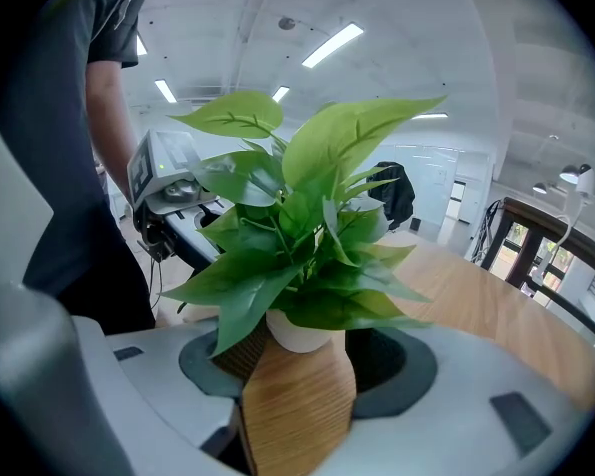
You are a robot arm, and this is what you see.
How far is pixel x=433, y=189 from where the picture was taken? Somewhere near 333.7 cm.
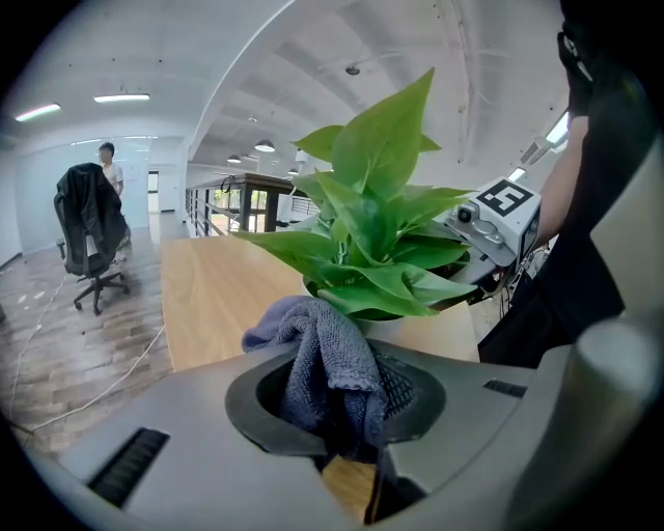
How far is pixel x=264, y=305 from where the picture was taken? Somewhere near 25.1 cm.
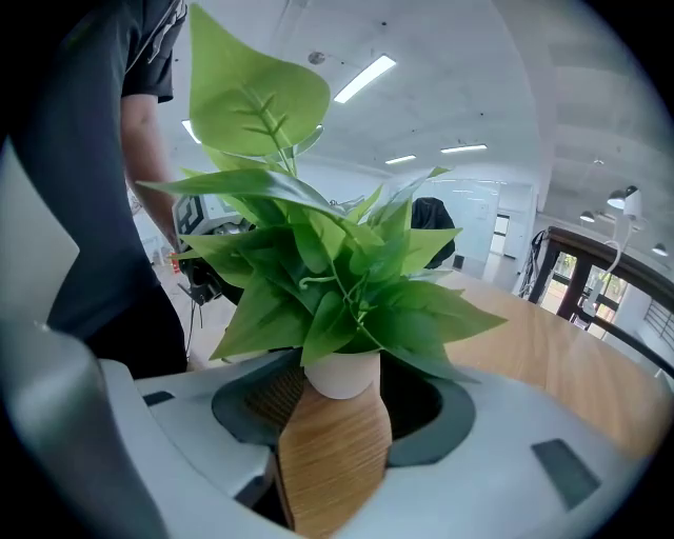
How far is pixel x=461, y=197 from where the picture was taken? Somewhere near 370.0 cm.
